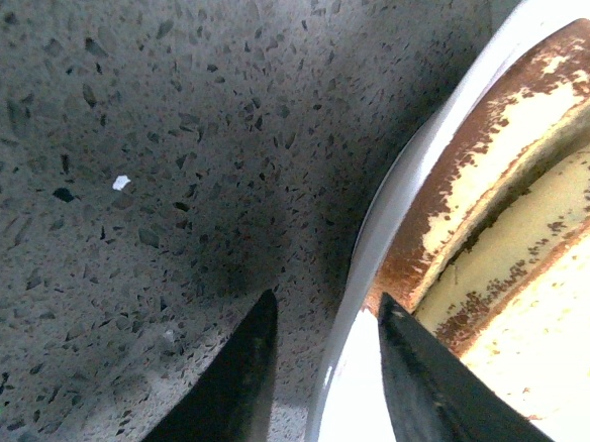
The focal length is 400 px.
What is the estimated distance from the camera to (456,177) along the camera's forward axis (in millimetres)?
95

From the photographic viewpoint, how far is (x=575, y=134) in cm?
9.6

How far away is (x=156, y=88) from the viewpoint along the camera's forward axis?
6.4cm

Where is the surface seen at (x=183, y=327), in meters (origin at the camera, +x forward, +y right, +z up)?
(0.091, -0.026, -0.024)

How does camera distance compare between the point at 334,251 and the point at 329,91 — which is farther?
the point at 334,251

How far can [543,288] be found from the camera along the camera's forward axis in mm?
96

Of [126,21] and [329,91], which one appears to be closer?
[126,21]

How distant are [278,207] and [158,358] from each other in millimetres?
44

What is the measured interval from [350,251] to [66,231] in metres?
0.082

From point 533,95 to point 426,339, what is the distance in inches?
2.42

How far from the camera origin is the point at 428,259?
9.9cm

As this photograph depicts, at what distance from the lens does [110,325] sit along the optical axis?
0.253 ft

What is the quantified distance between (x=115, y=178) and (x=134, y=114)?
0.011 metres

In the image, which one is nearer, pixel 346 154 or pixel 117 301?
pixel 117 301

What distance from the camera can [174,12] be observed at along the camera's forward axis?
61 millimetres

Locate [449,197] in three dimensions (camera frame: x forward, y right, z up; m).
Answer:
(0.096, 0.036, 0.006)

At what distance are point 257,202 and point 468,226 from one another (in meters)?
0.051

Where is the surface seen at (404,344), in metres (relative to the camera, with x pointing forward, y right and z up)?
(0.081, 0.022, -0.025)

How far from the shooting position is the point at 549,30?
0.325ft

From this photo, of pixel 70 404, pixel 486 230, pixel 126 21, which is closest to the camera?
pixel 126 21

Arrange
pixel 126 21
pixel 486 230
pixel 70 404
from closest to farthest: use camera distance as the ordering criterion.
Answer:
pixel 126 21 < pixel 70 404 < pixel 486 230

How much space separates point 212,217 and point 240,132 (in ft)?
0.060

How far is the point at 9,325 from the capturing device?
0.064 meters
